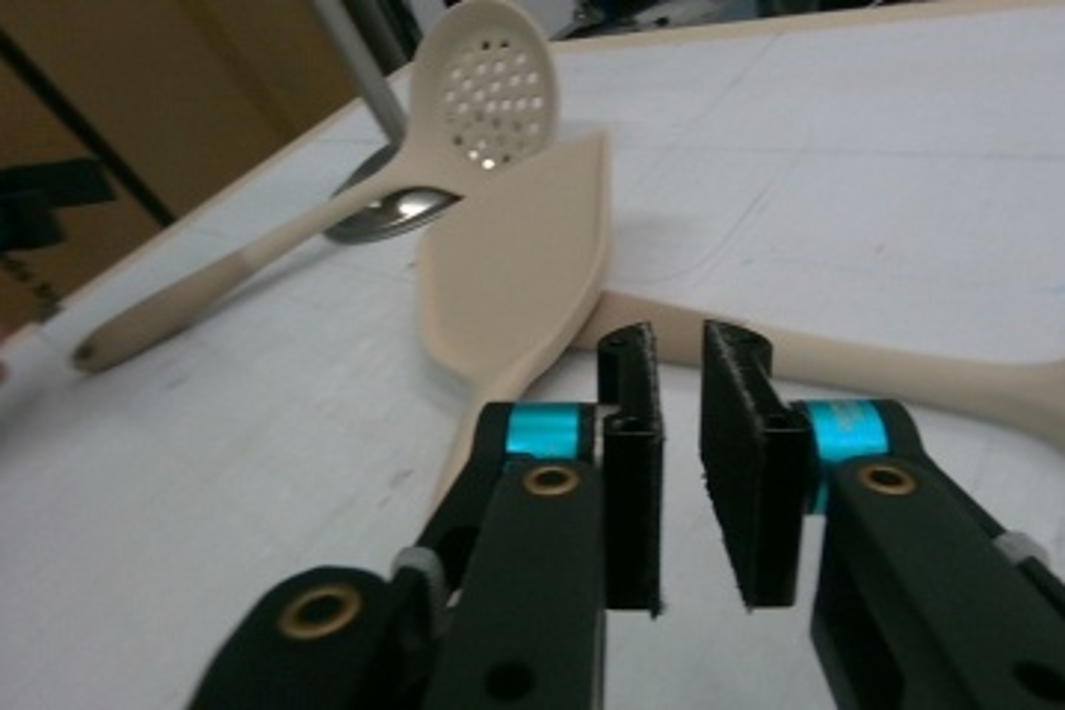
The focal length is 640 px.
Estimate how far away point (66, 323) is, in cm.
45.0
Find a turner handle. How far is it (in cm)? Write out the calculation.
Location: (167, 312)
Opposite edges: (76, 366), (385, 180)
Span in pixels = sqrt((385 - 76)**2 + (366 - 180)**2) = 361 px
True span ~ 20.5 cm
Distance from the camera = focal length * true span / span in pixels = 640 * 20.5 / 361 = 36.3 cm
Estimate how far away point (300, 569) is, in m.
0.21
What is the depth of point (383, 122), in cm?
39.3
